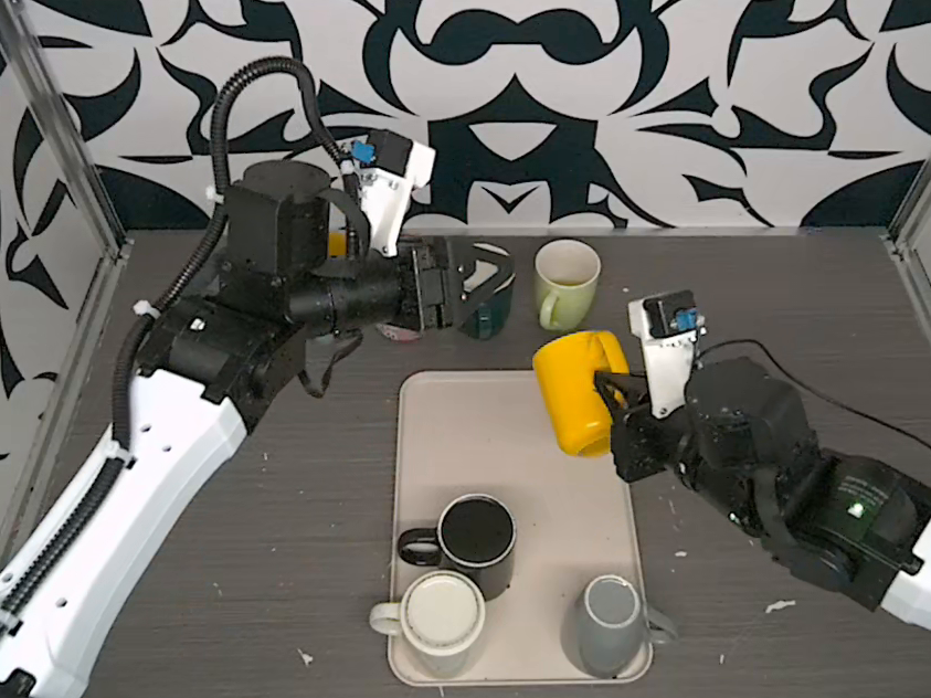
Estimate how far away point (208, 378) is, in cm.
49.6
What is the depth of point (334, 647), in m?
0.862
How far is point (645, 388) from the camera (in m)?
0.639
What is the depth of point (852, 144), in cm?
116.5
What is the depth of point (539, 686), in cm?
83.7
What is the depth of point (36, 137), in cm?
110.1
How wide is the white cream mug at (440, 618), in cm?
8.4
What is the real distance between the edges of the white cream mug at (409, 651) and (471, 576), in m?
0.090
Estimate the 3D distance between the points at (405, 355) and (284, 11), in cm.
45.1
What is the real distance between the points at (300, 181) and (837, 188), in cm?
94.2
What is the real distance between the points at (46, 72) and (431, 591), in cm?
79.9
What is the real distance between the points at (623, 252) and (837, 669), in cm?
64.6
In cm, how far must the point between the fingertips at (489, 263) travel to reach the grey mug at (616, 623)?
35.9
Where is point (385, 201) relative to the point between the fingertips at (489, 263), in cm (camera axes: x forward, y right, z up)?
-6.3, -7.9, 4.2
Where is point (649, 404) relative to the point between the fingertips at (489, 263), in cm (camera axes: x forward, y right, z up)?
-5.7, 12.1, -11.1
